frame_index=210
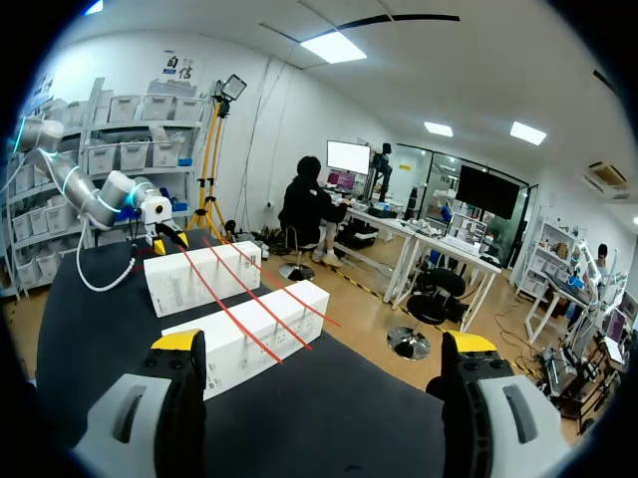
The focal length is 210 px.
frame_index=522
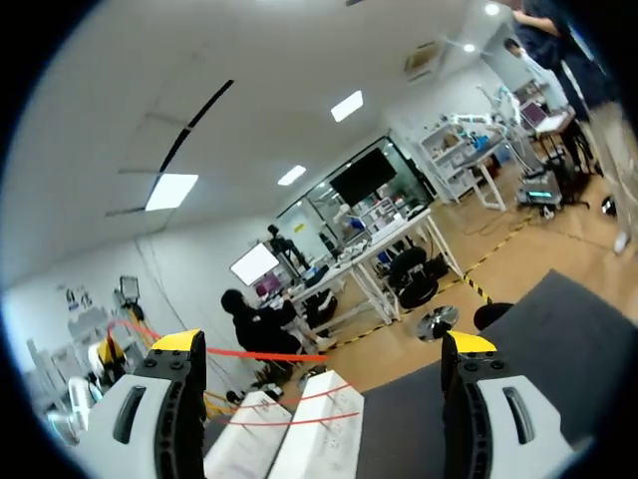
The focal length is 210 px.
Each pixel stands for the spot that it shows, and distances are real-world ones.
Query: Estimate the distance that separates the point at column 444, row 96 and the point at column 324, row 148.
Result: around 3.11 m
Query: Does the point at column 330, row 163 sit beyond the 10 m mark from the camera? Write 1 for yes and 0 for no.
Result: 0
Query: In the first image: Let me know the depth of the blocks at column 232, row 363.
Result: around 0.23 m
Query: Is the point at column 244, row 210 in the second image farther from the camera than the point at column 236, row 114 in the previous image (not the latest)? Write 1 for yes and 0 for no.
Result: 1
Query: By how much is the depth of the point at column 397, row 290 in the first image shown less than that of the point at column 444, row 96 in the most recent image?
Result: 1.25 m
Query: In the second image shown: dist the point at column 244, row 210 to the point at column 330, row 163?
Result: around 2.66 m
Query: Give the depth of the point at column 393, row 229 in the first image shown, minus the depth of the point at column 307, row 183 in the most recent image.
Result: -3.71 m
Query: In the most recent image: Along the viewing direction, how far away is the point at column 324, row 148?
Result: around 4.34 m
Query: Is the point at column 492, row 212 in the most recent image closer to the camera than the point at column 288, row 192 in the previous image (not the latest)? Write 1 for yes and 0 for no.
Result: 0
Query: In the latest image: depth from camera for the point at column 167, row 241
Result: around 2.62 m
